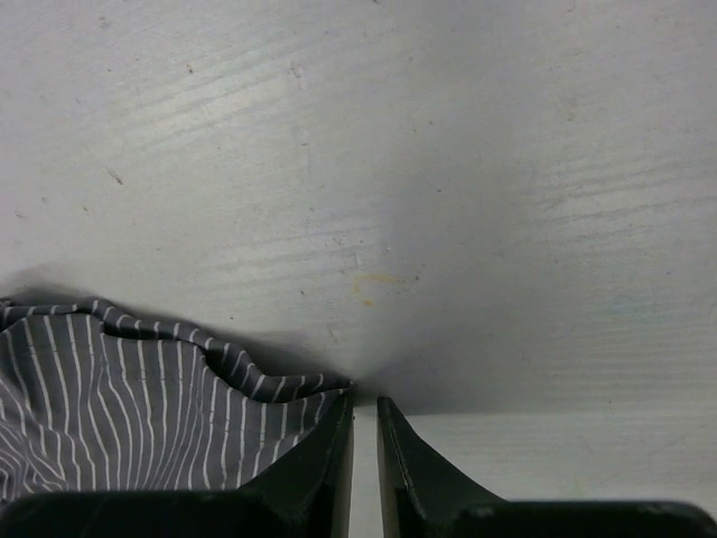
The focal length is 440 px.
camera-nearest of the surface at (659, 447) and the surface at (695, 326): the surface at (695, 326)
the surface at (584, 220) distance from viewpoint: 10 centimetres
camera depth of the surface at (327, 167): 11 centimetres
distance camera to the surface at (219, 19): 10 centimetres
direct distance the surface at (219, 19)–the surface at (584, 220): 9 centimetres
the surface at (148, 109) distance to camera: 11 centimetres
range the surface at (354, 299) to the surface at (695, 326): 9 centimetres
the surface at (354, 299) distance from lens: 13 centimetres
